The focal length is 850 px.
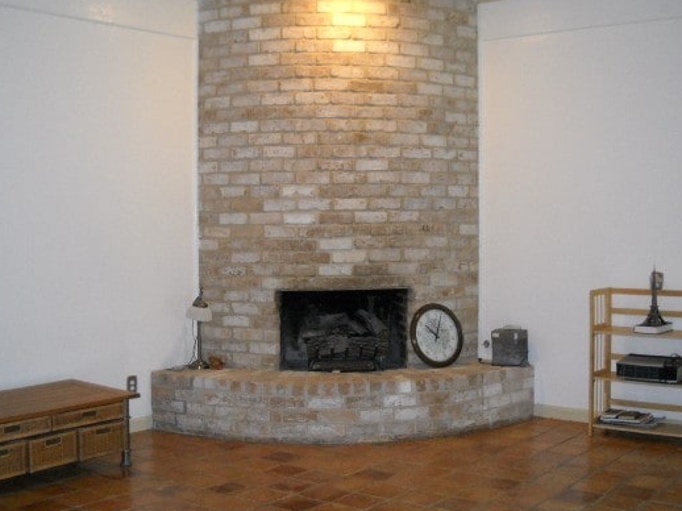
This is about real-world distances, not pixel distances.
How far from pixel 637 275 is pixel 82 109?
3846 millimetres

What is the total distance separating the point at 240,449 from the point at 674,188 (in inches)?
130

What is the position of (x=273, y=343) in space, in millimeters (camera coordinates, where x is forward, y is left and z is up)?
(5933, 476, -615)

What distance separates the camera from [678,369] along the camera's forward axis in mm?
5299

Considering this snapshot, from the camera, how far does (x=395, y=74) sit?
5.94 meters

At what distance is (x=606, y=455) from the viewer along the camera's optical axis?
5201 mm

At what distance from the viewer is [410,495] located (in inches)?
175

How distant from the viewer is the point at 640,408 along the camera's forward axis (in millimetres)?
5877

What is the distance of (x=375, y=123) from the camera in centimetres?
591

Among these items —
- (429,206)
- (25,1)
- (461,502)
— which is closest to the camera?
(461,502)

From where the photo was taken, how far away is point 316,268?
232 inches

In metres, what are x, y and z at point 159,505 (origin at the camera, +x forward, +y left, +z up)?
(4.32, 0.93, -1.28)

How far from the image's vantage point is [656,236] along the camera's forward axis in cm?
569

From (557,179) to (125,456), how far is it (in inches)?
137

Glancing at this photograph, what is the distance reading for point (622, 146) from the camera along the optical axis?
5.81 meters

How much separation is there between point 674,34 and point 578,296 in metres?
1.86

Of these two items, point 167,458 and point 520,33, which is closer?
point 167,458

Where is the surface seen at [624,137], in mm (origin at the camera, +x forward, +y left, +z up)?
(5797, -1929, 801)

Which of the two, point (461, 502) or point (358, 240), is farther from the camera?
point (358, 240)

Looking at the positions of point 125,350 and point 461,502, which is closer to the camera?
point 461,502

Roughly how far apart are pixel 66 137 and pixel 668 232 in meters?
3.96

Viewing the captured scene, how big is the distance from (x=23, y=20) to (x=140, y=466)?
9.11ft

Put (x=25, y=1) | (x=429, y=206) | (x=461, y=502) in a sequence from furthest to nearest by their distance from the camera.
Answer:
(x=429, y=206), (x=25, y=1), (x=461, y=502)
